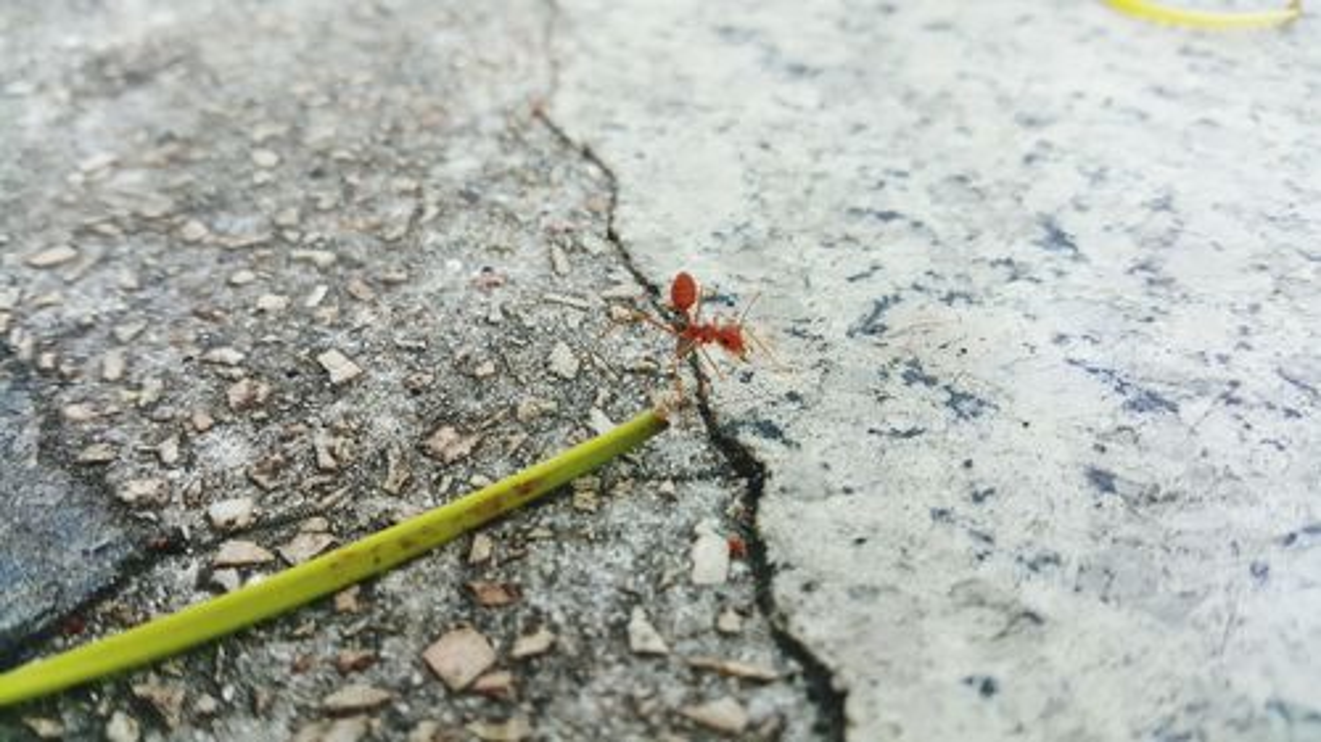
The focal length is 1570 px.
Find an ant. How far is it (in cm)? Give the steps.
Location: (701, 328)
Endpoints: (635, 312), (770, 355)
Size in the image = sqrt((770 - 635)^2 + (355 - 312)^2) = 142 px
Actual size ≈ 1.0 cm
Distance from the camera = focal length * actual size / size in the image = 1570 * 1.0 / 142 = 11.1 cm
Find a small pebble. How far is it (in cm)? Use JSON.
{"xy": [733, 669], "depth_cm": 9.2}
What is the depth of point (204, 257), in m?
0.124
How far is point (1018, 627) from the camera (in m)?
0.093
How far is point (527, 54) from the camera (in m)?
0.150
